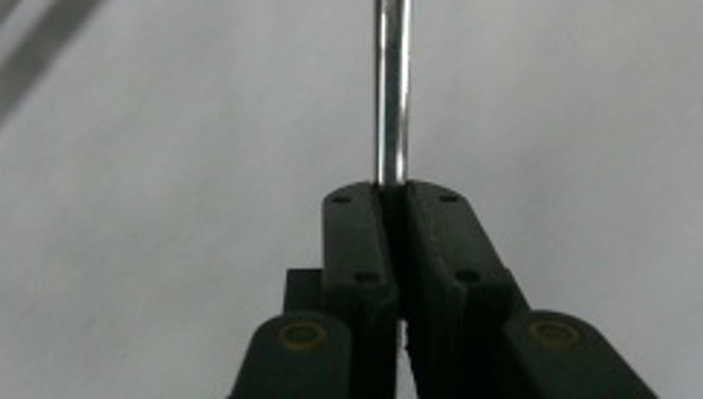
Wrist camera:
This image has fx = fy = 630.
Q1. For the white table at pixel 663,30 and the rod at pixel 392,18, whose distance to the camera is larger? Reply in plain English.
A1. Between the white table at pixel 663,30 and the rod at pixel 392,18, the object deeper in the scene is the white table.

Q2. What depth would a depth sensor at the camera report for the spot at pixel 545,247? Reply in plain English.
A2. The spot at pixel 545,247 appears at a camera distance of 15.0 cm.

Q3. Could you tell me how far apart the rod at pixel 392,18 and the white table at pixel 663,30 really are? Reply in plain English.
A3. The straight-line distance between the rod at pixel 392,18 and the white table at pixel 663,30 is 9.2 cm.

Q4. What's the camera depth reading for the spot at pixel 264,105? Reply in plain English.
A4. The z-distance from the camera to the spot at pixel 264,105 is 13.9 cm.

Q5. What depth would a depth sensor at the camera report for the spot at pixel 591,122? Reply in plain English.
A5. The spot at pixel 591,122 sits 14.8 cm from the camera.

